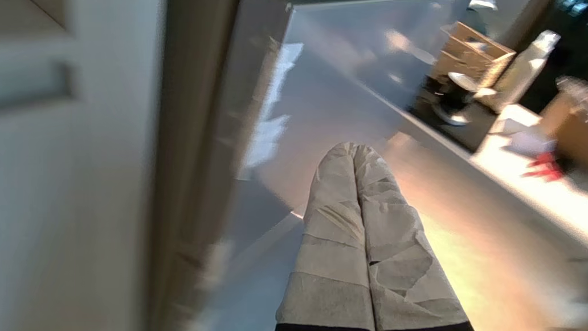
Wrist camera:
Between point <239, 83> and point <125, 293>, the one lying at greater depth is point <125, 293>.
Measured from the camera, point <176, 149> is 39 cm away.
Point <40, 326> lies at roughly 36 cm from the camera.
In this image, the depth of point <397, 112> is roughly 81 cm.
The real-world distance between point <125, 293> and point <397, 112> is approximately 62 cm.
